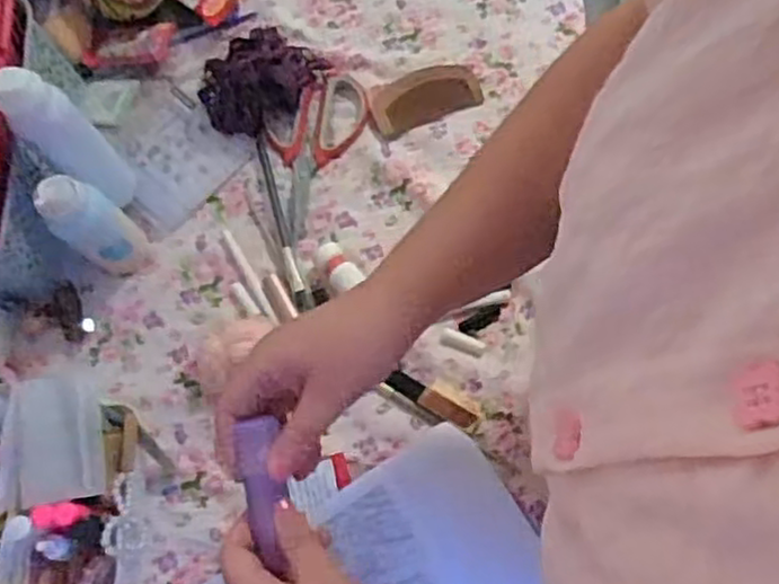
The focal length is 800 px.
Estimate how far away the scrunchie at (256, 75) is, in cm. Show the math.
Opposite edges: (288, 39), (215, 130)
Actual size: about 10.2 cm
Size in pixels = sqrt((288 - 215)^2 + (130 - 39)^2) = 117 px
Depth = focal length * actual size / size in pixels = 800 * 10.2 / 117 = 69.7 cm
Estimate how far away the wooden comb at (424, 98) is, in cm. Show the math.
Opposite edges: (369, 123), (478, 79)
Actual size: about 10.3 cm
Size in pixels = sqrt((478 - 369)^2 + (123 - 79)^2) = 118 px
Depth = focal length * actual size / size in pixels = 800 * 10.3 / 118 = 69.8 cm
